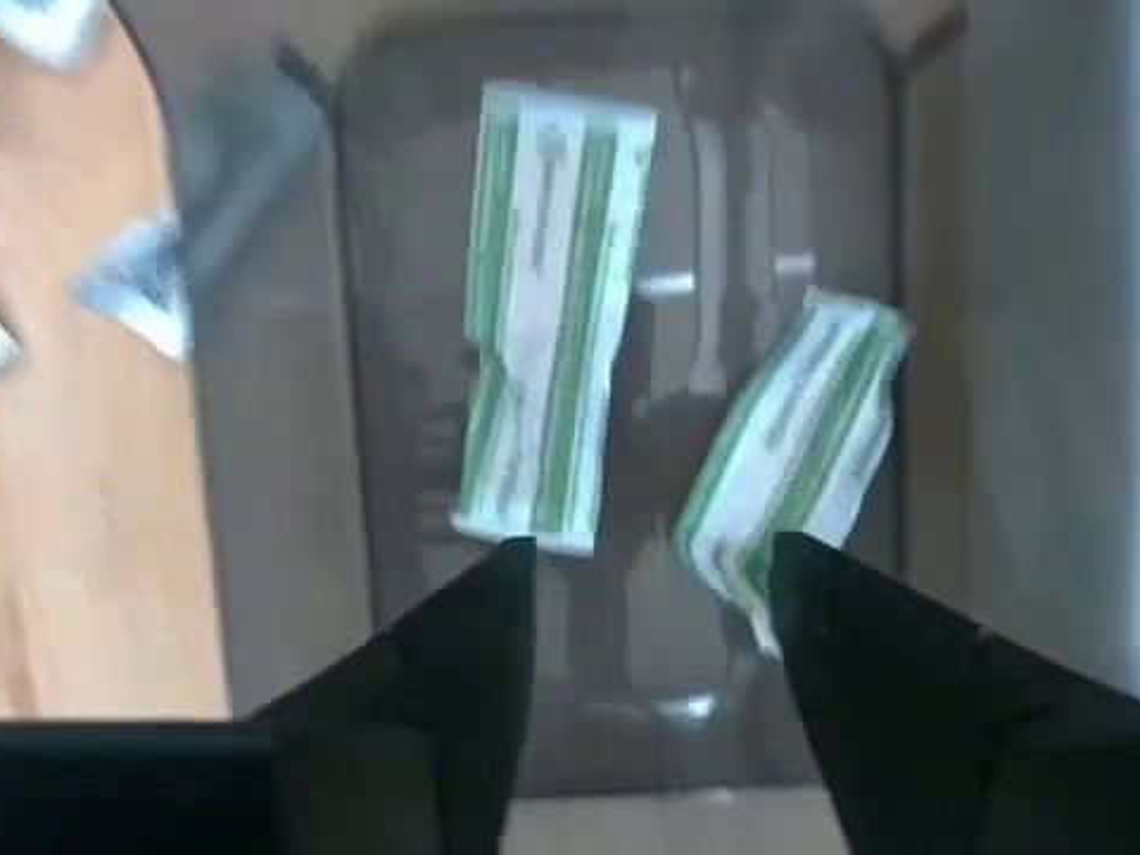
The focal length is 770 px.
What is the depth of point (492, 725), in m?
0.076
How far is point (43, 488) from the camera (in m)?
0.176
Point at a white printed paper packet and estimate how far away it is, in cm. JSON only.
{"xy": [566, 146], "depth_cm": 15.6}
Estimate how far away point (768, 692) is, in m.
0.179
